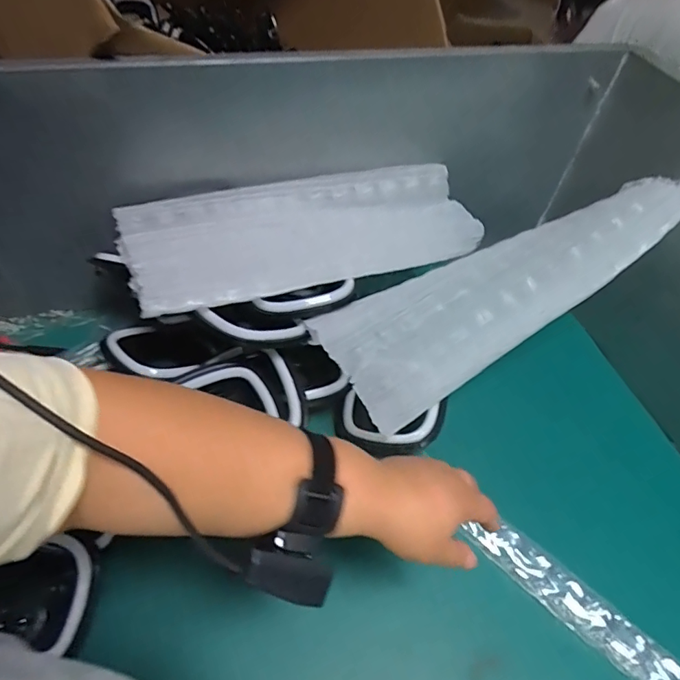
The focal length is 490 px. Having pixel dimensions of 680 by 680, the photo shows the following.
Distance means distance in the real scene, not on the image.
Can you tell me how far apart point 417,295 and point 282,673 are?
0.401m

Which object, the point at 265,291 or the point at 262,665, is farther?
the point at 265,291

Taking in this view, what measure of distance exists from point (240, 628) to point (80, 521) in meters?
0.257

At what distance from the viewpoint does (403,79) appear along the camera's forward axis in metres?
0.587

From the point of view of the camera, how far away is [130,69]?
49.1cm

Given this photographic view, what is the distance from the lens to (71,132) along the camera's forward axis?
54.9 cm

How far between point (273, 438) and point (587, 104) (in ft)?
2.106

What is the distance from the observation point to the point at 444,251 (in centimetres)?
63.5

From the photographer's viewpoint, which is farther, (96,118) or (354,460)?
(96,118)

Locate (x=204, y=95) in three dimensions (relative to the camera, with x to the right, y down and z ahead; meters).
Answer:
(-0.151, -0.271, 0.543)

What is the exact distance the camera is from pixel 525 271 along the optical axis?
1.825 feet

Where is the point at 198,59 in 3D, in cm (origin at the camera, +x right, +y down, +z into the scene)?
(-14.6, -29.0, 50.4)

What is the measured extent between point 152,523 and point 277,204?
425mm

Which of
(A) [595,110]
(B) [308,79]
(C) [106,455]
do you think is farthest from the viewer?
(A) [595,110]

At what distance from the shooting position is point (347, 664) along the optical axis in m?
0.465

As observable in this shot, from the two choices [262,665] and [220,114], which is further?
[220,114]

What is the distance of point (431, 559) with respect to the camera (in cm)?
38.9

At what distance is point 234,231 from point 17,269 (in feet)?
1.082

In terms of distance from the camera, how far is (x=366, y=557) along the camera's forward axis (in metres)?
0.520

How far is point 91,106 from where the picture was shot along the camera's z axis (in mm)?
521

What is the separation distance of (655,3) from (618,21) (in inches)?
3.06

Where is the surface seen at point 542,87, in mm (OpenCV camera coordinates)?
(260, -324, 644)

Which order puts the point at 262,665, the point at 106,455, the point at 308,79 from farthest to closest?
the point at 308,79 > the point at 262,665 > the point at 106,455
